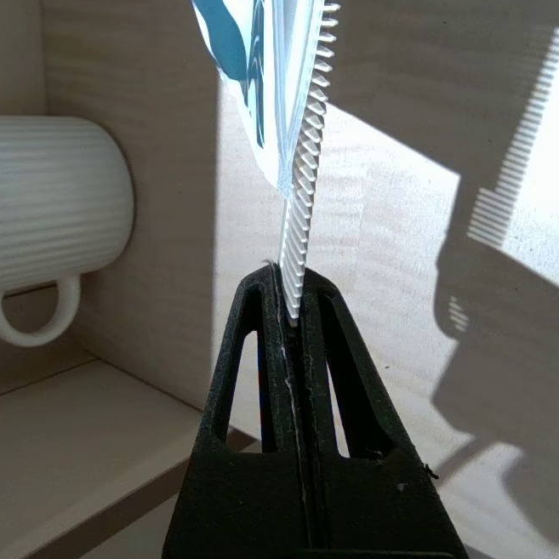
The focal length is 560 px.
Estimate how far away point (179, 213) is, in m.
0.30
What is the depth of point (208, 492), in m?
0.08
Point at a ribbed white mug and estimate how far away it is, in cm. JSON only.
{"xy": [11, 179], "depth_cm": 26.2}
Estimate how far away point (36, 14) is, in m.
0.33
